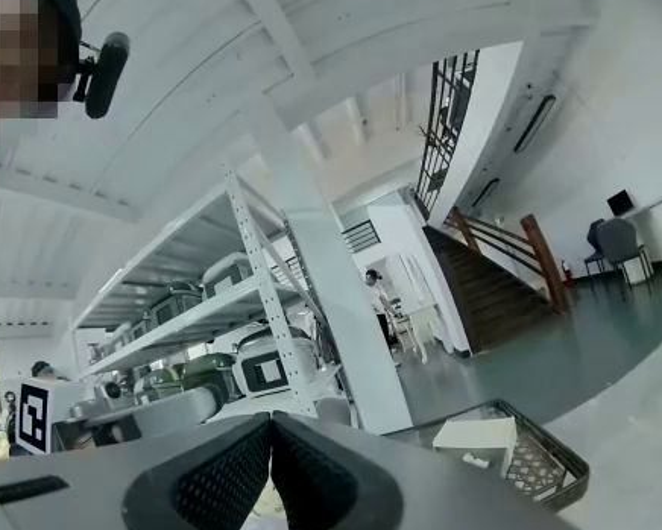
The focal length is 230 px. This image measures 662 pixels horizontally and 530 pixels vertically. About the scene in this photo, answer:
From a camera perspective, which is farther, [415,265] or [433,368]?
[415,265]

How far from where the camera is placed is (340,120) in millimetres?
5845

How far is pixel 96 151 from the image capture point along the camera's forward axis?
100.7 centimetres

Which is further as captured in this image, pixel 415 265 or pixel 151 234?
pixel 415 265

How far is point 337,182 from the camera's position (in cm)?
720.1

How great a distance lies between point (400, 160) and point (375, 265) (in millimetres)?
3381

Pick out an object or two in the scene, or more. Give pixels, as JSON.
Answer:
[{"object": "table", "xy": [641, 447]}, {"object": "box", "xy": [476, 439]}]

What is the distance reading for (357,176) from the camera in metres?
7.148

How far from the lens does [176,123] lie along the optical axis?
4.131ft

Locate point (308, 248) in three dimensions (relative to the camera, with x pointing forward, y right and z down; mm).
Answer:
(1157, -109, -85)

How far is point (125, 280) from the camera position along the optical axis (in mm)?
936

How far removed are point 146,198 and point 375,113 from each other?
21.139 ft

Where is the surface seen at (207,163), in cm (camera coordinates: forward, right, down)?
(156.7, -92.8, -83.5)

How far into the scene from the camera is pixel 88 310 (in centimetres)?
96.5

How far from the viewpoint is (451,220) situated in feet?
16.985

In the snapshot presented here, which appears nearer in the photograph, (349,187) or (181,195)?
(181,195)

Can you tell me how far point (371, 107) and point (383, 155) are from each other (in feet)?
5.307

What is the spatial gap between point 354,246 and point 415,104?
182.04 inches
